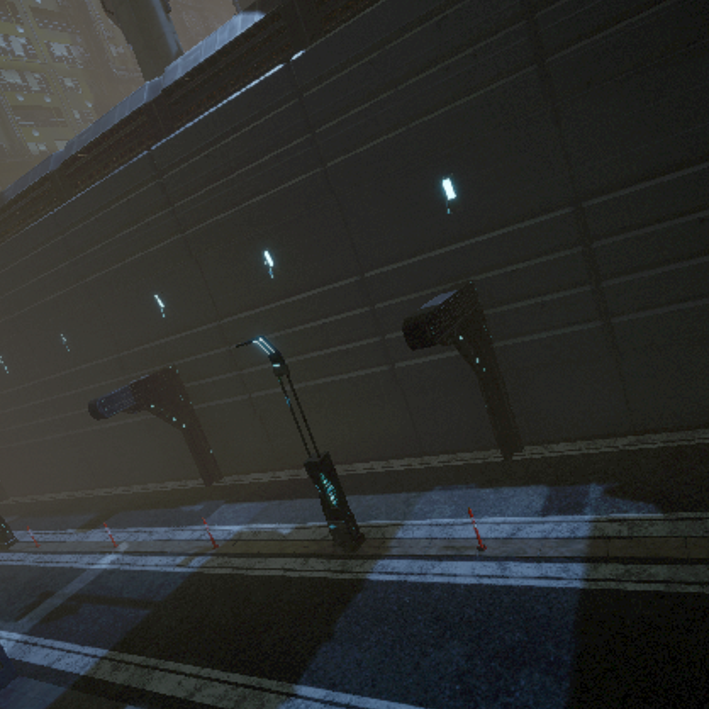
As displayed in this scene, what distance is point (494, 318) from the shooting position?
1437 cm

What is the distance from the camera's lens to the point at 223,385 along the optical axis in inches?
784

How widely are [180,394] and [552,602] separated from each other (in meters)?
15.4

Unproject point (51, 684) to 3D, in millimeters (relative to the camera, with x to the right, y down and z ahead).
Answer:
(-6760, 7377, 11805)

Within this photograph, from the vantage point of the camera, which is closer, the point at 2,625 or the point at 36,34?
the point at 2,625

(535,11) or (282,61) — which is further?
(282,61)

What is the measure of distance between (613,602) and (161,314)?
1734 centimetres

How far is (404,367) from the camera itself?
52.8 feet

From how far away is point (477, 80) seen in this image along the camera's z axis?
1276 centimetres

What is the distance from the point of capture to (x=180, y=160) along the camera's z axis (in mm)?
17494

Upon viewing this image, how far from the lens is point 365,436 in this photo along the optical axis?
1788 cm

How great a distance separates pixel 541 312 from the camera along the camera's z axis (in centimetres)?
1375

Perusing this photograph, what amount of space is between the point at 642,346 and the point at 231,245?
40.7 ft

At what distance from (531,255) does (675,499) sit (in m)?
6.32

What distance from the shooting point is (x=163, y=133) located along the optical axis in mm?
17949

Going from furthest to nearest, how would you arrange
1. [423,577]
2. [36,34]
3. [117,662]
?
[36,34] → [117,662] → [423,577]

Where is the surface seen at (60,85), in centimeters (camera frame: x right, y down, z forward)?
(-2726, -2477, 5097)

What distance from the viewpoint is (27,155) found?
153 feet

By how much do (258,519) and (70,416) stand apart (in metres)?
13.8

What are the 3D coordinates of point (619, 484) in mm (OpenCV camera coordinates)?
(5840, 2878, 11897)

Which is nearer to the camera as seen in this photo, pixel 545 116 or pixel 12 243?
pixel 545 116

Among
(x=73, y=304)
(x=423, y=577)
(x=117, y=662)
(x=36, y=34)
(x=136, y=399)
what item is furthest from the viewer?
(x=36, y=34)

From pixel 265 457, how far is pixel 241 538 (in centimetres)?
491
